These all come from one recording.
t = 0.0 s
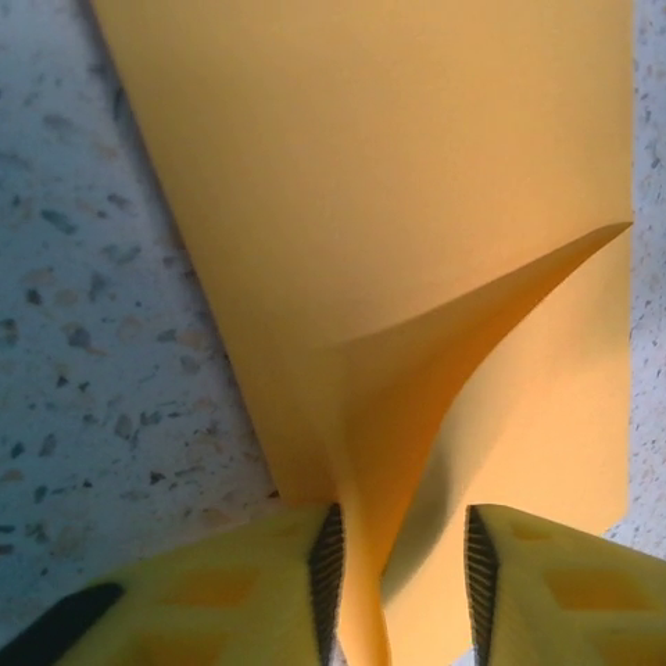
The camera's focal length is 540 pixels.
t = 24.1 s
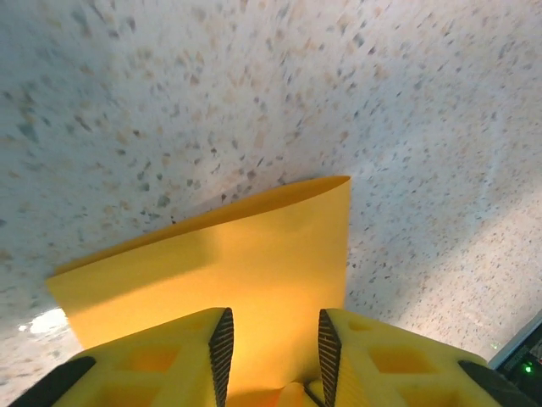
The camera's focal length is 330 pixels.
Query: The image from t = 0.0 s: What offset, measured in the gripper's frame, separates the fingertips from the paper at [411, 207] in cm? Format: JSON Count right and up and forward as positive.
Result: {"right_cm": 0.1, "up_cm": 5.0, "forward_cm": 2.2}
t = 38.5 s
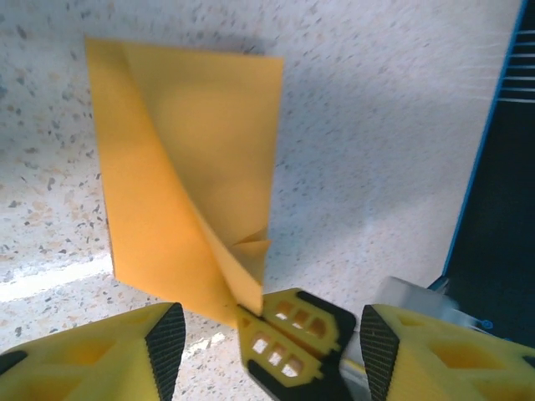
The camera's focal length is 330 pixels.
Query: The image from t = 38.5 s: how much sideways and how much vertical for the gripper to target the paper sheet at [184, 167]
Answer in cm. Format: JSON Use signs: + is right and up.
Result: {"right_cm": -4.4, "up_cm": 1.4}
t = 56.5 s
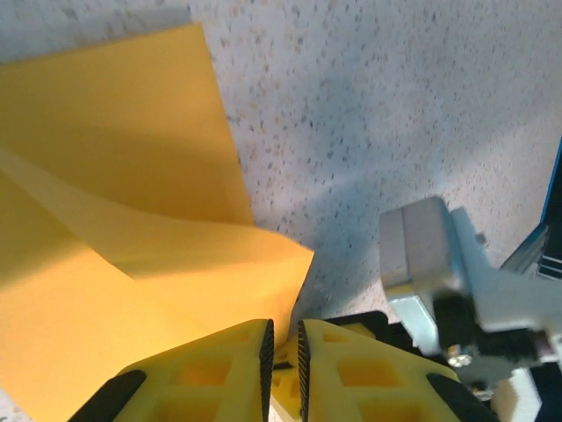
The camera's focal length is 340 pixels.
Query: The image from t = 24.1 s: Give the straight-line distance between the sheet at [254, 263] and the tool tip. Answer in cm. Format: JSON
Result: {"answer_cm": 3.1}
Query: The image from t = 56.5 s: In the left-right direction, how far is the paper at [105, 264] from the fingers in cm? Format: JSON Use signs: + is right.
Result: {"right_cm": -5.8}
